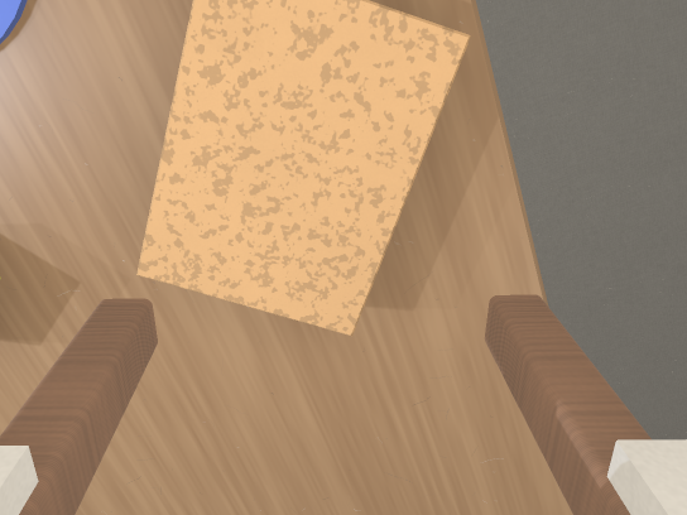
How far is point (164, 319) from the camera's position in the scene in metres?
0.238

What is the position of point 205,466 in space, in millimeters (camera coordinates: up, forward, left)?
(-104, 272, 69)

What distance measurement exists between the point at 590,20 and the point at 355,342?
97.3 centimetres

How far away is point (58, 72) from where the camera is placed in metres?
0.194

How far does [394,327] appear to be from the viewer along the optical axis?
24.1 cm

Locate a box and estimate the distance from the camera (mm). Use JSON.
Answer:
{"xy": [292, 142], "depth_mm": 181}

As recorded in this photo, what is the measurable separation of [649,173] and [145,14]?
1138mm

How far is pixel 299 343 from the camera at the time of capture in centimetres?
24.4

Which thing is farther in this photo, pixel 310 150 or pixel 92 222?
pixel 92 222

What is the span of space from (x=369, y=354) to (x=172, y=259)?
9.9 centimetres

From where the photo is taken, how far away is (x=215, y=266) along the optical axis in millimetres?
200

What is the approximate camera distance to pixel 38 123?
7.94 inches

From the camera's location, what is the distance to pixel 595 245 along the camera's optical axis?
1.162 meters

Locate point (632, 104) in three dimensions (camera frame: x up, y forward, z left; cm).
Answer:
(29.0, 104.3, -54.4)

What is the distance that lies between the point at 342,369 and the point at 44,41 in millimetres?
178

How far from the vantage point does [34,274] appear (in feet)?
0.747

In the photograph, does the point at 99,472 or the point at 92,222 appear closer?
the point at 92,222
